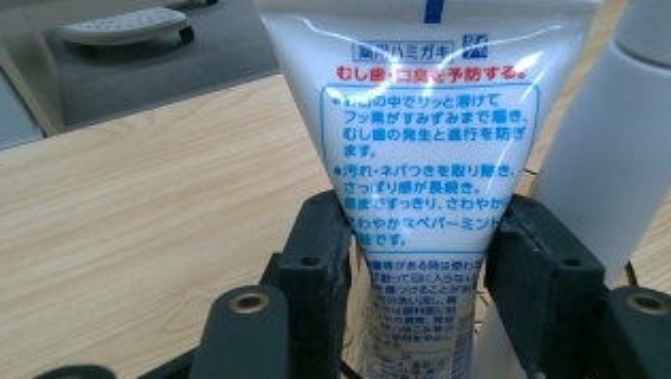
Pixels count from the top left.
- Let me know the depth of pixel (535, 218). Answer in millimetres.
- Somewhere near 85 mm.
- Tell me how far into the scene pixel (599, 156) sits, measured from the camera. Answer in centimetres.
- I'd say 8.9 cm.
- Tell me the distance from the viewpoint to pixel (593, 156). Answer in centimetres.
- Roughly 9.0 cm.
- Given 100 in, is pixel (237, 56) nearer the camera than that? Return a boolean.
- True
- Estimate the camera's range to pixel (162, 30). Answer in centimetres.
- The camera is 161.0 cm from pixel (162, 30).
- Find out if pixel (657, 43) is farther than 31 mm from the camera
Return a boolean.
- True
